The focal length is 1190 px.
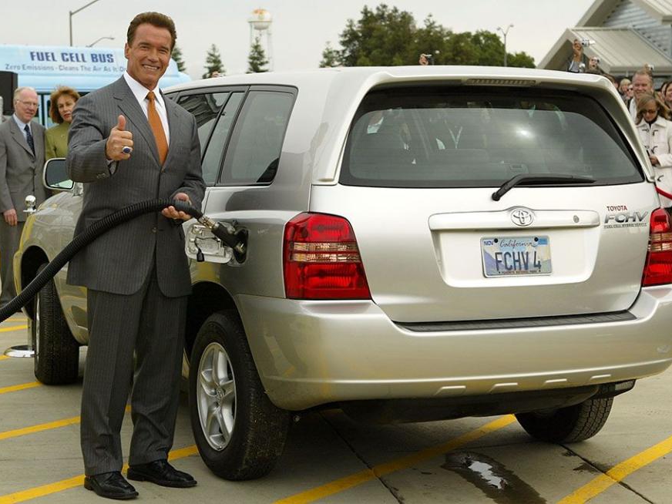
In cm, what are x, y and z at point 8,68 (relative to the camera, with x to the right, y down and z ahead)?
(-819, -459, 2958)

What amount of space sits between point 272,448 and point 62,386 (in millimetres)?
2885

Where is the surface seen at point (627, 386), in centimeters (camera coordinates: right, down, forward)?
(126, 58, 513)

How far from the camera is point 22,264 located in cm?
765

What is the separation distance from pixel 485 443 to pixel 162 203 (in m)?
2.21

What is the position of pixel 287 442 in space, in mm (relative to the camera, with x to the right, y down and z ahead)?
(-247, 963, 5983)

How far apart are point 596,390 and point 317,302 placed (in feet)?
4.40

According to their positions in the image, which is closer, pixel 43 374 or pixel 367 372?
pixel 367 372

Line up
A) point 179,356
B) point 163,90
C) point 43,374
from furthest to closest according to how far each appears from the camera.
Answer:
1. point 43,374
2. point 163,90
3. point 179,356

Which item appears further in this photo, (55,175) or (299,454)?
(55,175)

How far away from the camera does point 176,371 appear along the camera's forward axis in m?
5.25

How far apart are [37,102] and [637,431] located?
6909 millimetres

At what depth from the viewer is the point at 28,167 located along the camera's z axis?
10809 millimetres

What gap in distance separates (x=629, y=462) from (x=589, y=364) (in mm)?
1104

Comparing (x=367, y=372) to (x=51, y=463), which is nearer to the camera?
(x=367, y=372)

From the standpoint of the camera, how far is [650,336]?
4.89m

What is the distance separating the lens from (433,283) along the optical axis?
14.8ft

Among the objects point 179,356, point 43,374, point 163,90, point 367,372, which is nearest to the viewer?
point 367,372

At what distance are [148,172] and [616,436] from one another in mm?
2842

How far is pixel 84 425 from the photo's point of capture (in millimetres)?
4976

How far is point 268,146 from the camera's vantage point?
5065mm

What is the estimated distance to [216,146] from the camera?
18.4 ft

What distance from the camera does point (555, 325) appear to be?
15.3 feet
